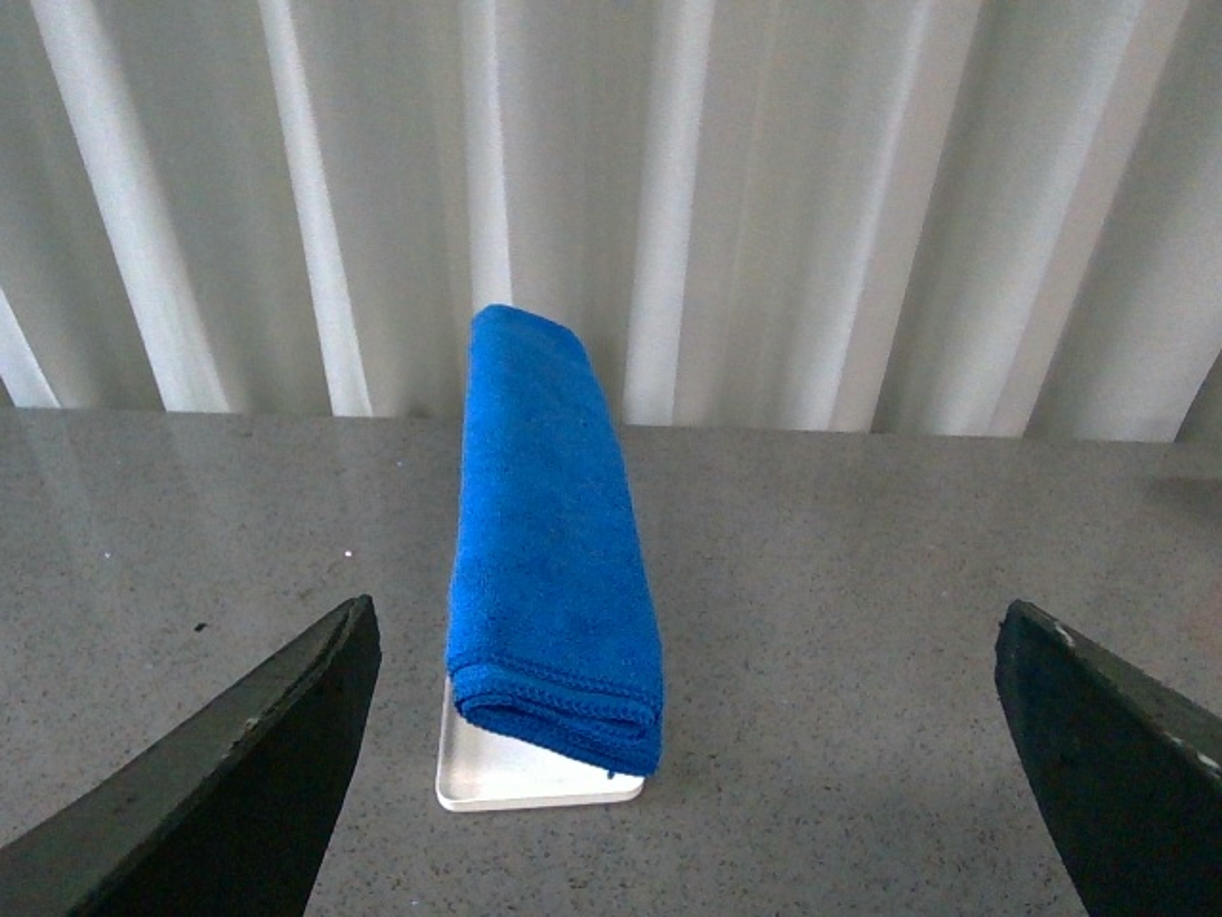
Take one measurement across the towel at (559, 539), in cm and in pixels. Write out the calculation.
True size ≈ 8.9 cm
Edges: (457, 534), (640, 544)
Size in the image = √((640 - 457)² + (544 - 534)²) = 183 px
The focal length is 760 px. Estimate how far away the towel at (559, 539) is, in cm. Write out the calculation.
Distance = focal length × true size / size in the image = 760 × 8.9 / 183 = 37.0 cm
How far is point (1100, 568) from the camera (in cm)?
57.1
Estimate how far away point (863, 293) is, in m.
0.657
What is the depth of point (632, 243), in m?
0.664
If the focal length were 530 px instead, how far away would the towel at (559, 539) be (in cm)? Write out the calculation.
Distance = focal length × true size / size in the image = 530 × 8.9 / 183 = 25.8 cm
